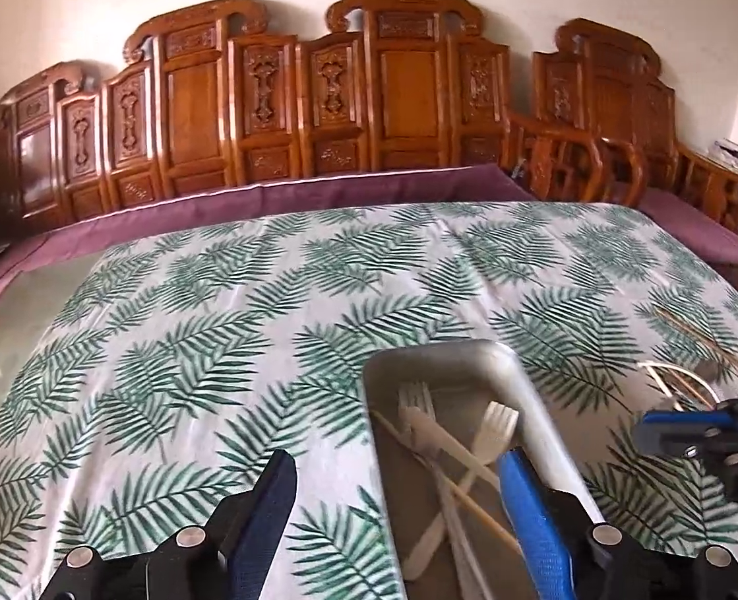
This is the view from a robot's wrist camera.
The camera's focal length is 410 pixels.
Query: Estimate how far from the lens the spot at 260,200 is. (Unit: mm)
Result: around 1099 mm
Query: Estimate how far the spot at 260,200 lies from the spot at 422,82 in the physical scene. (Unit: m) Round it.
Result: around 0.65 m
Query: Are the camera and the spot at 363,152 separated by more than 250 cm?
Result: no
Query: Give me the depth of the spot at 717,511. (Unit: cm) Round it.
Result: around 21 cm
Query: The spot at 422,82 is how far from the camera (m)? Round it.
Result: around 1.21 m
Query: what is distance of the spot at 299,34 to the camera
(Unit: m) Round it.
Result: around 1.14 m
